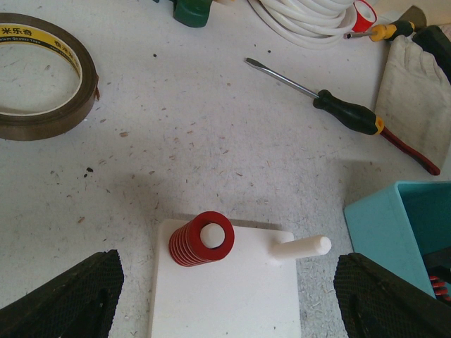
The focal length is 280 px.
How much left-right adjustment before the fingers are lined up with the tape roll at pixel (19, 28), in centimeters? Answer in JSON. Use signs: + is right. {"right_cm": -16.5}
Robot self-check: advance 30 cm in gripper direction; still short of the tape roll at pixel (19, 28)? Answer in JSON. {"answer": false}
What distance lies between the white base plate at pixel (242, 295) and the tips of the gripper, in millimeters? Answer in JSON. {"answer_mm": 129}
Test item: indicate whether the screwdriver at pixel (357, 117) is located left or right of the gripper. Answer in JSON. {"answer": "right"}
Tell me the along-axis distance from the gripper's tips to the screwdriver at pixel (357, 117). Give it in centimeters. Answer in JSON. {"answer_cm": 26.7}
